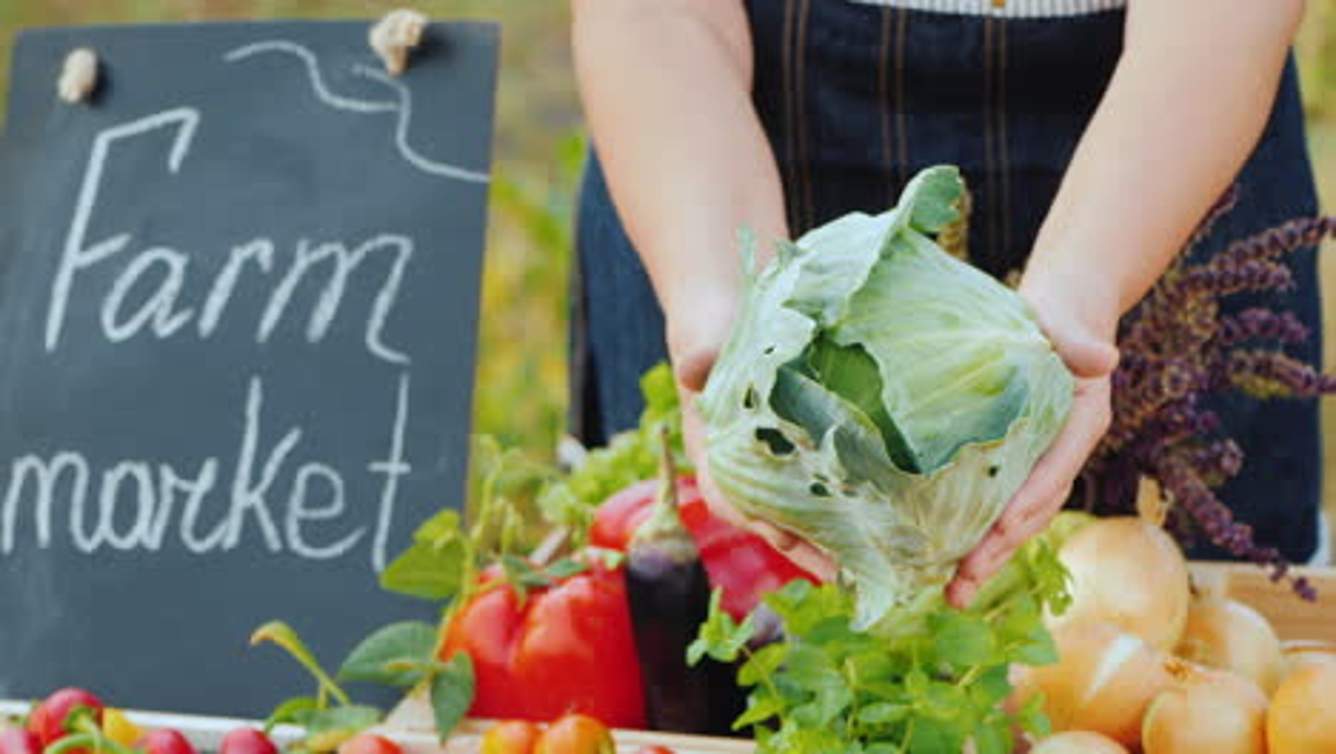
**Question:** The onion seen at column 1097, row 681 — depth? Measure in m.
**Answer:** 1.00 meters.

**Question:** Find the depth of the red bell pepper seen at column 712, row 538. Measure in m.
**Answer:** 1.11 meters.

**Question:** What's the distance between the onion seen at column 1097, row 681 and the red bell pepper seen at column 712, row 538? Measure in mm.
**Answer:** 204 millimeters.

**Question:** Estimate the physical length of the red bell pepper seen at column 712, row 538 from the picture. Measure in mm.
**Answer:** 105 millimeters.

